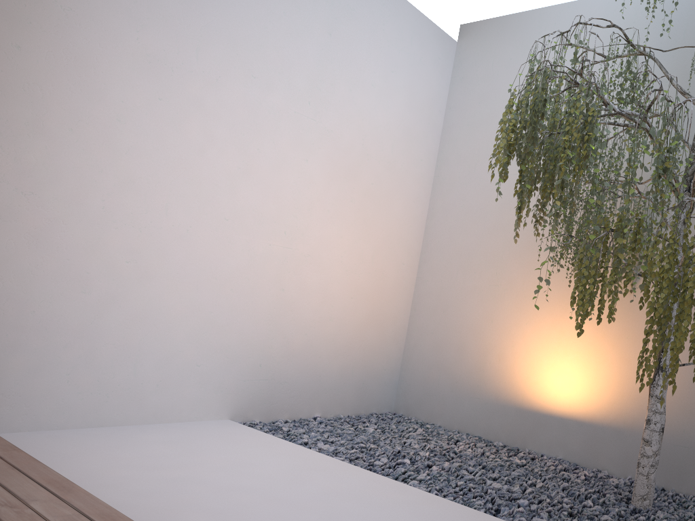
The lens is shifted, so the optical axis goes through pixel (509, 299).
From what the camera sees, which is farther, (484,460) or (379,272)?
(379,272)

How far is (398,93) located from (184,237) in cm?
201

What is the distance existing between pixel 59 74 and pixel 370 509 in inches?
97.7

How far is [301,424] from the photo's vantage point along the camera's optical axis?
3858 millimetres

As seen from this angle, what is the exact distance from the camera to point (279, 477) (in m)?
2.58

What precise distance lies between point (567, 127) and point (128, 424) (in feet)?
9.01

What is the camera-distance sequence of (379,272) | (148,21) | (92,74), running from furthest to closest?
(379,272)
(148,21)
(92,74)

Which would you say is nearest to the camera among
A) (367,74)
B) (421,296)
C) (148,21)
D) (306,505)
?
(306,505)

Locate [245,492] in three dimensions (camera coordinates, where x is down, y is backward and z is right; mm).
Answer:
(788, -2327, -1057)

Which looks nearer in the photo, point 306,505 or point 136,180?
point 306,505

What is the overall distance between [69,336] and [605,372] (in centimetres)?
302

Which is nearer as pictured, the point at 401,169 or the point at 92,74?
the point at 92,74

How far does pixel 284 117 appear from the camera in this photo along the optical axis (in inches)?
144

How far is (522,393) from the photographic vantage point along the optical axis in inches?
164

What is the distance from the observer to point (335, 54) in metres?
3.92

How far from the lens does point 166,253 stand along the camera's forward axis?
3.14 meters

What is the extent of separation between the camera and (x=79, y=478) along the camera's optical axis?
221cm

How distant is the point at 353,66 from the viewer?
4062 millimetres

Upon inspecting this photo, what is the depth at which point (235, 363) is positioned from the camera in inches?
140

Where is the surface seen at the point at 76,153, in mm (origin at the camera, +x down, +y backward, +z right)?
(-699, -2743, -2089)

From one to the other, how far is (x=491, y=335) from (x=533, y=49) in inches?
89.7

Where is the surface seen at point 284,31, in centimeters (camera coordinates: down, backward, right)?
(-168, -358, -144)

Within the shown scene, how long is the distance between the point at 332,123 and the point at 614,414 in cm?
279
